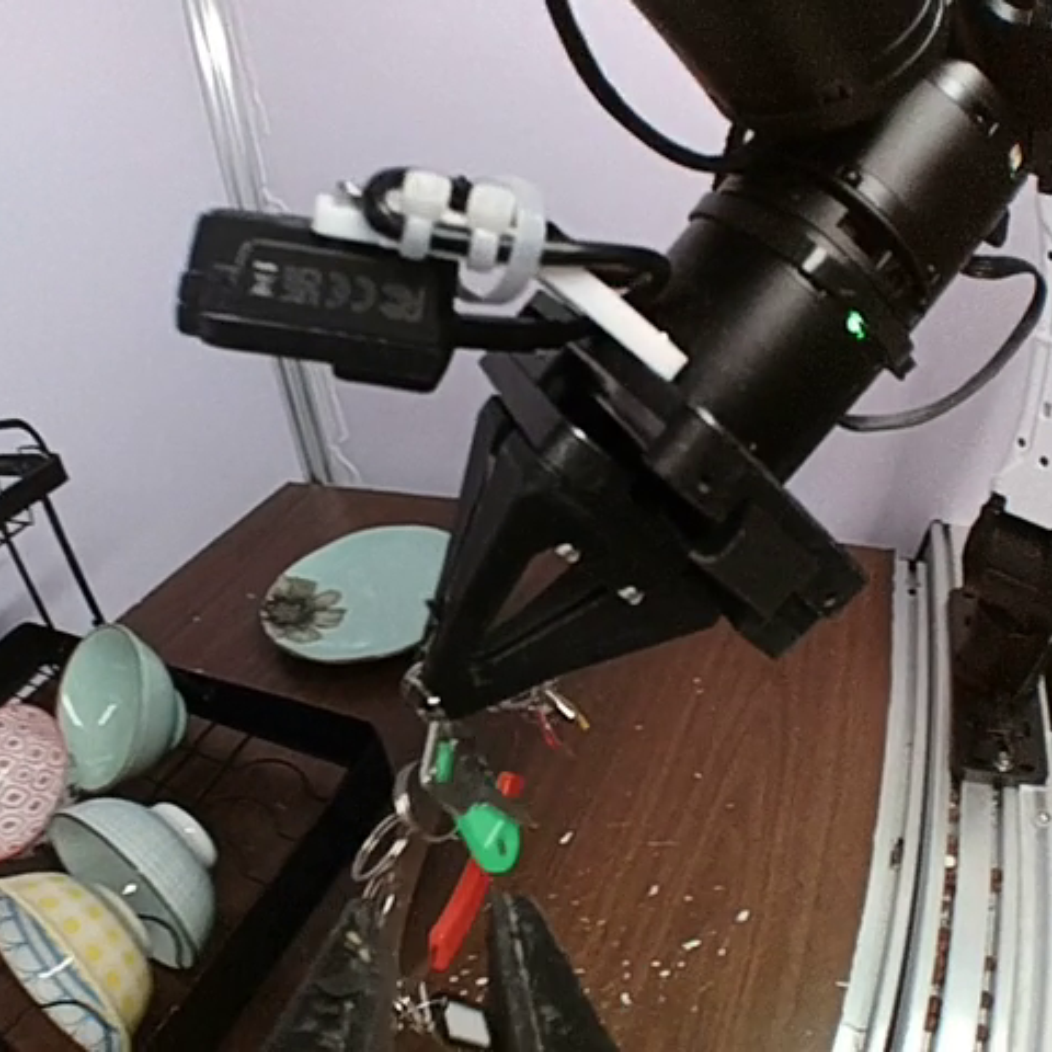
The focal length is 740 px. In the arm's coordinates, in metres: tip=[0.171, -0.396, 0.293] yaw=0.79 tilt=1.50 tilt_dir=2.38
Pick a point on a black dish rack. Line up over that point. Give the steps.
Black dish rack: pixel (286, 776)
Spot straight below the gripper: below the picture
Error right in the picture ≈ -0.154 m
Error up in the picture ≈ 0.280 m
Picture right, in the arm's axes = (cos(yaw), sin(yaw)) = (cos(0.79), sin(0.79)) = (0.704, 0.710)
Picture up, in the arm's axes = (-sin(yaw), cos(yaw)) = (-0.710, 0.704)
Move = error right × picture right + error up × picture up = -0.154 × (0.704, 0.710) + 0.280 × (-0.710, 0.704) = (-0.307, 0.088) m
New position = tip + move = (0.171, -0.396) + (-0.307, 0.088) = (-0.136, -0.308) m
Length of the move = √((-0.307)² + 0.088²) = 0.319 m
Lined up already (within 0.02 m)? 0.319 ≥ 0.02, so no
